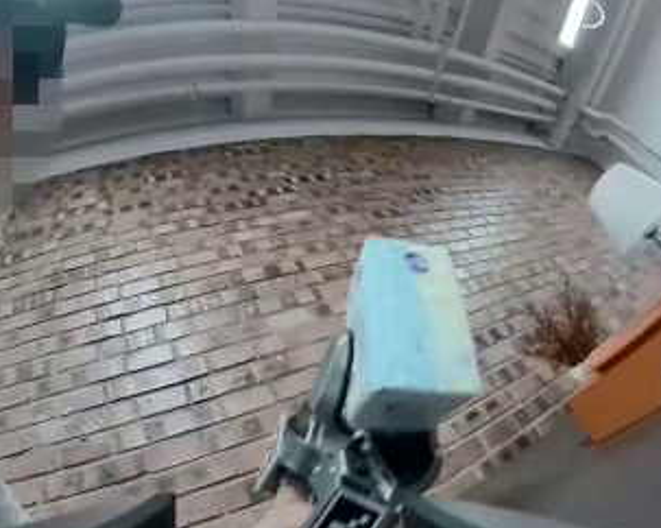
Operator: closest to cam between the surface at (310, 199) and the box at (413, 330)? Answer in JSON.
Robot: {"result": "box at (413, 330)"}
